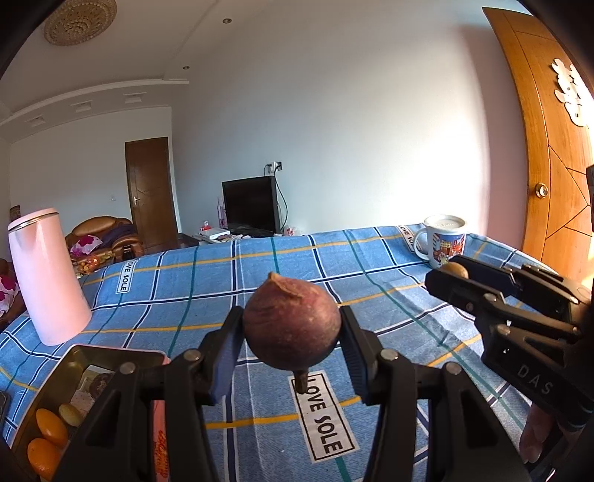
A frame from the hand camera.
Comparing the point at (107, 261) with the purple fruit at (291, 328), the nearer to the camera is the purple fruit at (291, 328).
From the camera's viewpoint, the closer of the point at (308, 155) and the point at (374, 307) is the point at (374, 307).
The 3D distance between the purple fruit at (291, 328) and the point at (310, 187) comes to 157cm.
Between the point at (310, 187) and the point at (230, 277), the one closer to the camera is the point at (230, 277).
